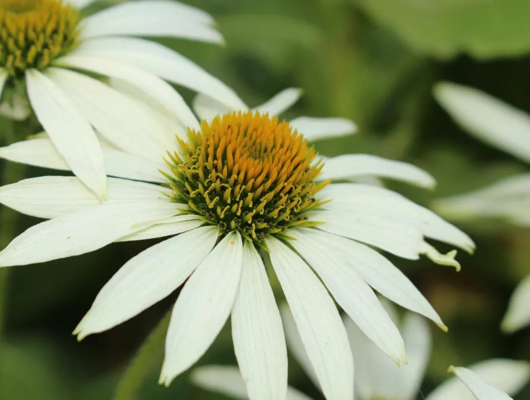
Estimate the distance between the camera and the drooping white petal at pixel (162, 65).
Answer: About 22.2 centimetres.
